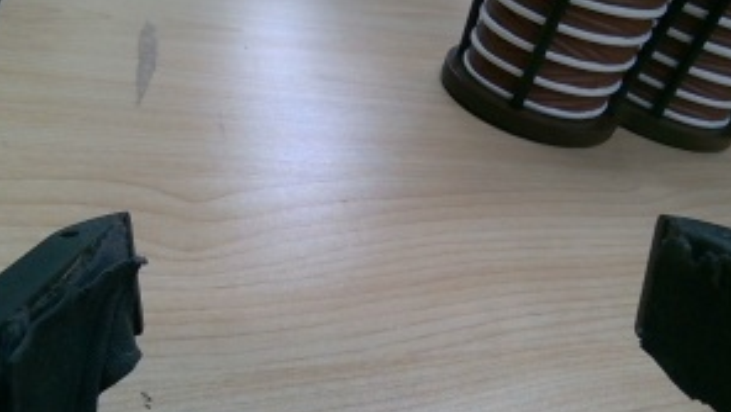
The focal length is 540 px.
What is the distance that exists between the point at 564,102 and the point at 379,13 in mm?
175

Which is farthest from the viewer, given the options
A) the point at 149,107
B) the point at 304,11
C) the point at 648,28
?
the point at 304,11

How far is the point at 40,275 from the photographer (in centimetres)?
6.7

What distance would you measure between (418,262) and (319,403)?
7.2 cm

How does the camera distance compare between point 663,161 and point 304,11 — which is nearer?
point 663,161

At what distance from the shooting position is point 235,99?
0.259 meters

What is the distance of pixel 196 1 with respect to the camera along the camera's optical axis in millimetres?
346

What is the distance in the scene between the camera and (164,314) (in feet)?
0.502

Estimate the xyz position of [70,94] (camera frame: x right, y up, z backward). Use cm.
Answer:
(-13.0, 4.9, -22.9)

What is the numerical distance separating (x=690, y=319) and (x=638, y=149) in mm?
264

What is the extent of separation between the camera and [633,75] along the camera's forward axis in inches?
11.95

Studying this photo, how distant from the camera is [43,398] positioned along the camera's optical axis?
0.202 ft

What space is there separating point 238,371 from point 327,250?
2.33 inches

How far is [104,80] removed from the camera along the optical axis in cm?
24.5

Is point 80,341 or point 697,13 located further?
point 697,13

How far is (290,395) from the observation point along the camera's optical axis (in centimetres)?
14.3

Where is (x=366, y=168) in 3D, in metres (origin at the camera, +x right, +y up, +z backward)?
(0.000, 0.016, -0.239)

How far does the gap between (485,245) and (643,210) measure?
0.101m

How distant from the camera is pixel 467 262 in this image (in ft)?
0.673

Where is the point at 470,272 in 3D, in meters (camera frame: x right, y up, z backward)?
(0.038, -0.025, -0.200)

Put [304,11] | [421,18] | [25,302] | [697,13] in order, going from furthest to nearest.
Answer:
1. [421,18]
2. [304,11]
3. [697,13]
4. [25,302]

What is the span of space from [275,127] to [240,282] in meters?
0.100

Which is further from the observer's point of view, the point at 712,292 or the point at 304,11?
the point at 304,11
